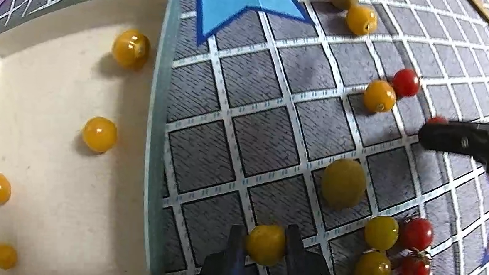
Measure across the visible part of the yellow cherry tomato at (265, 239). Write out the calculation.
Actual size: about 2.0 cm
Edges: (265, 224), (265, 266)
Apparent size = 266 - 224 = 42 px
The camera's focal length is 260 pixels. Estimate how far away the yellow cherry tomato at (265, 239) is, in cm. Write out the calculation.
Distance from the camera = focal length * actual size / apparent size = 260 * 2.0 / 42 = 12.4 cm
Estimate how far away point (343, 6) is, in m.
0.166
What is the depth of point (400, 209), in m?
0.157
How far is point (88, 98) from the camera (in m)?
0.140
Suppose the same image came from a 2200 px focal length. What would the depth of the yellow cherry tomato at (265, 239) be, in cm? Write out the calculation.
Distance from the camera = focal length * actual size / apparent size = 2200 * 2.0 / 42 = 104.8 cm
